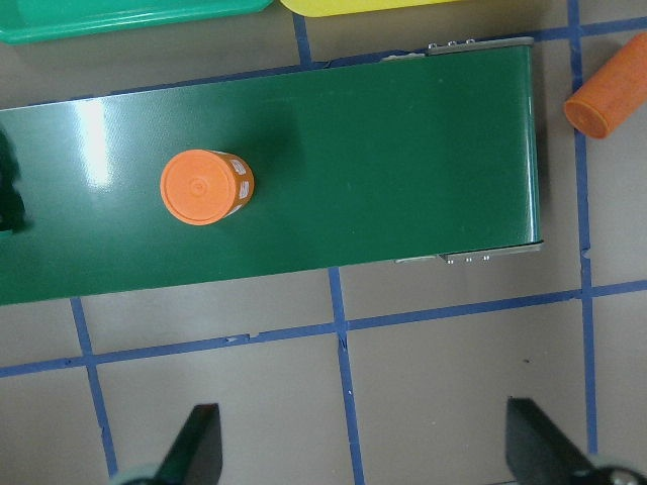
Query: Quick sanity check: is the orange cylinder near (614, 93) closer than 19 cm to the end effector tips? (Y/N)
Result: N
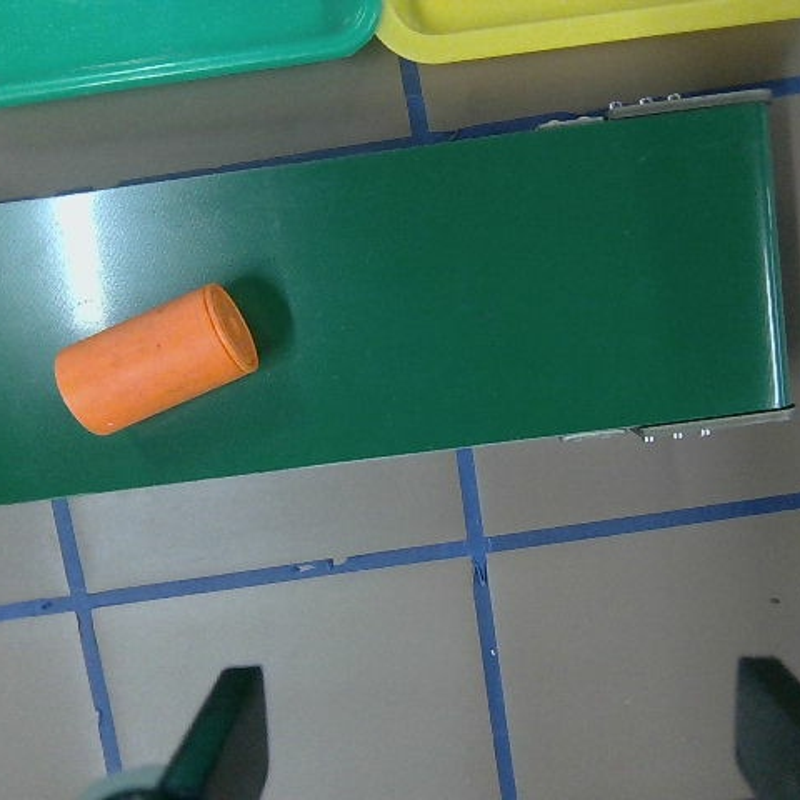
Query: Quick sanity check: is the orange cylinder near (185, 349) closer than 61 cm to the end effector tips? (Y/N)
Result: Y
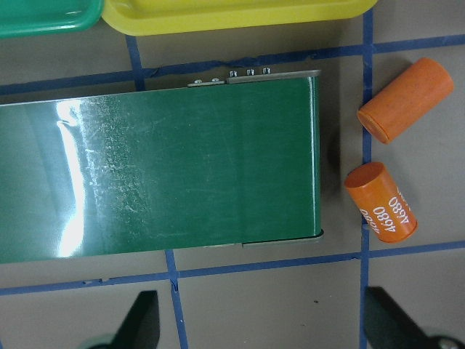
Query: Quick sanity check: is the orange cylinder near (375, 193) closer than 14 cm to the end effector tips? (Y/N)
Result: N
